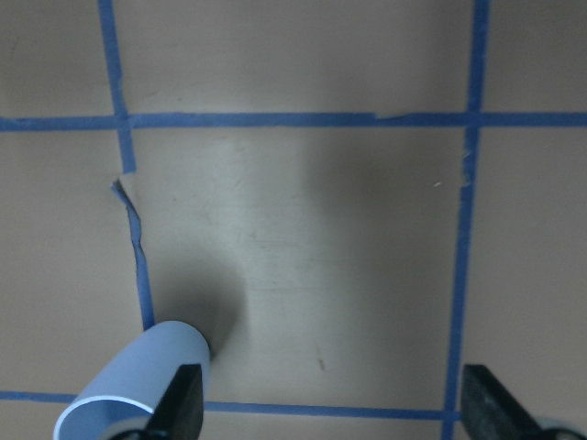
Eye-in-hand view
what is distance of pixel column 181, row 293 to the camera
33.5 cm
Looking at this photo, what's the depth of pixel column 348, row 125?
29.0 cm
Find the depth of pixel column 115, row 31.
28.3 cm
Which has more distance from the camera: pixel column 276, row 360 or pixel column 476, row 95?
Pixel column 276, row 360
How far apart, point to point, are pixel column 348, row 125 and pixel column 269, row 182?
6.8 cm
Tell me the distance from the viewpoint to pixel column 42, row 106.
30.0 cm
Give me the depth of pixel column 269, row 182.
30.5 cm
